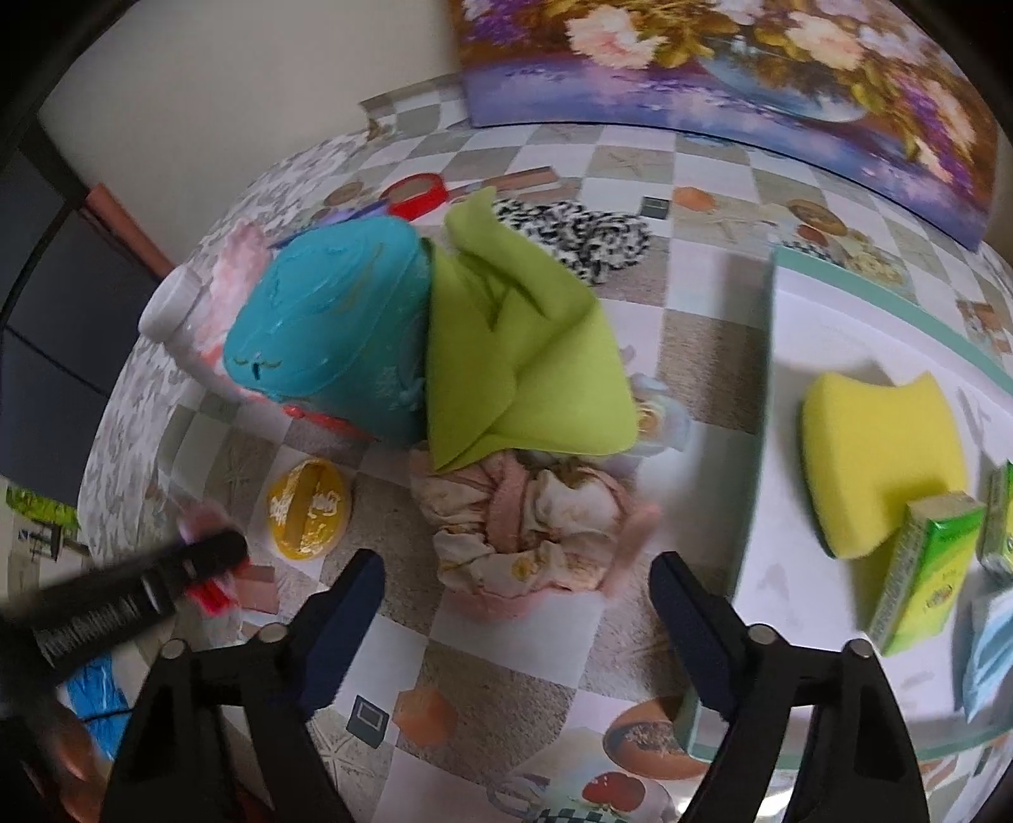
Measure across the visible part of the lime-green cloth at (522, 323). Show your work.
Real size ≈ 7.1 cm
Edge pixels: (428, 333), (605, 315)
Apparent size = √((605 − 428)² + (333 − 315)²) = 178 px
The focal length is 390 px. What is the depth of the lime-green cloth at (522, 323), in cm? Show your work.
Distance = focal length × real size ÷ apparent size = 390 × 7.1 ÷ 178 = 15.6 cm
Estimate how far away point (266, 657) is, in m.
0.061
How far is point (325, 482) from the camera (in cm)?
17.3
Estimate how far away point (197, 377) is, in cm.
19.1
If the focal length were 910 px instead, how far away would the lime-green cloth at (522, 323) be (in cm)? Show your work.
Distance = focal length × real size ÷ apparent size = 910 × 7.1 ÷ 178 = 36.3 cm
